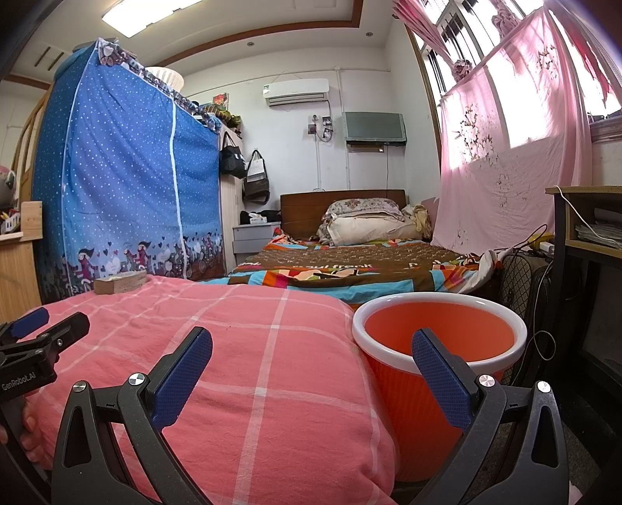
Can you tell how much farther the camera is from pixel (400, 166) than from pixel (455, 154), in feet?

3.8 feet.

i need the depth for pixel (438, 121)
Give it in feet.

5.1 feet.

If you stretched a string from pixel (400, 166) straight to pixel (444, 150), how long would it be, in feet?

3.4 feet.

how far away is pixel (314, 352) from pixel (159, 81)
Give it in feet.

5.4 feet.

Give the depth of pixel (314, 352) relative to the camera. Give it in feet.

0.8 feet.

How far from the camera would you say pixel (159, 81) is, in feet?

3.1 feet.

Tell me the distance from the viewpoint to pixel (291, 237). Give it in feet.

8.4 feet.

